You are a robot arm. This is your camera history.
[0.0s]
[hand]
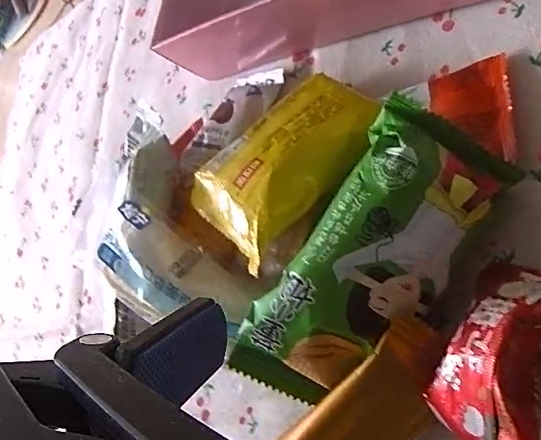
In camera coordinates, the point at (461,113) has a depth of twenty-two centimetres.
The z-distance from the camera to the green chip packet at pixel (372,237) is nineteen centimetres.
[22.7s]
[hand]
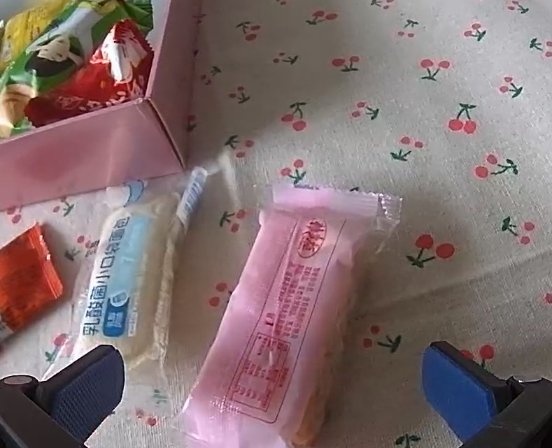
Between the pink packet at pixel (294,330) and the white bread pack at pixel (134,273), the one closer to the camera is the pink packet.
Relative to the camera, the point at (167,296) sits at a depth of eighteen centimetres.
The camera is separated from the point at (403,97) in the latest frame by twenty-two centimetres.
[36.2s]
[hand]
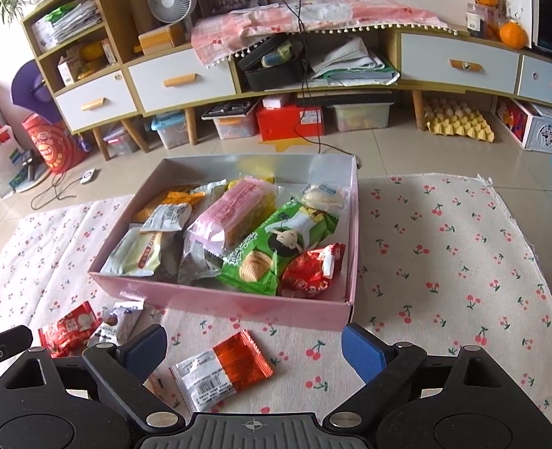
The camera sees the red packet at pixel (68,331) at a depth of twenty-four centimetres.
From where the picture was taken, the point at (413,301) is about twenty-five centimetres away.
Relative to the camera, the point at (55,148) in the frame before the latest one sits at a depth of twenty-one centimetres.
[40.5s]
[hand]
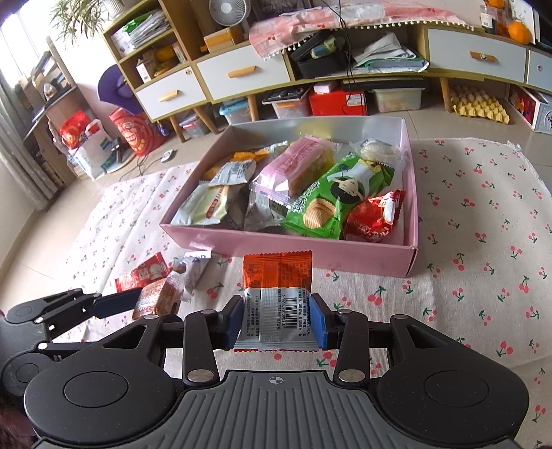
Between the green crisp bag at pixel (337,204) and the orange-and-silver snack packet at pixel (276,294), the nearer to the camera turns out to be the orange-and-silver snack packet.
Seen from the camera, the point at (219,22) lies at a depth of seventy-seven centimetres.
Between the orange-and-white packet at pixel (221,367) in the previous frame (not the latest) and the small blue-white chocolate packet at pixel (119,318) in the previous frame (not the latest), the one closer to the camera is the orange-and-white packet.
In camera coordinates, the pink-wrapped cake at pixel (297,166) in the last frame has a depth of twenty-four centimetres.
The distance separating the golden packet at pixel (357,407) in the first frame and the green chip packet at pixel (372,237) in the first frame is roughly six centimetres.
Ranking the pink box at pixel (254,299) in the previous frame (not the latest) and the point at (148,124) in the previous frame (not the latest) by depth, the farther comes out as the point at (148,124) in the previous frame (not the latest).
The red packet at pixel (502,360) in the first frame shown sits sixteen centimetres from the camera.
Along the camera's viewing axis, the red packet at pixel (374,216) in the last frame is twenty centimetres out.
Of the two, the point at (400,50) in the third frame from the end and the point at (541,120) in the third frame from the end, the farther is the point at (400,50) in the third frame from the end.
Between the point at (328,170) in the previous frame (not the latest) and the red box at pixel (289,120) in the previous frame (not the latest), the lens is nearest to the point at (328,170) in the previous frame (not the latest).
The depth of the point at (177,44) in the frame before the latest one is eighty-seven centimetres.
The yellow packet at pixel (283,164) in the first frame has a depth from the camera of twenty-three centimetres.
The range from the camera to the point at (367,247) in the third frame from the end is seventeen centimetres.
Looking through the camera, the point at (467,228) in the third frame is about twenty-nine centimetres away.
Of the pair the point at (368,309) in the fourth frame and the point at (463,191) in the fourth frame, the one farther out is the point at (463,191) in the fourth frame.
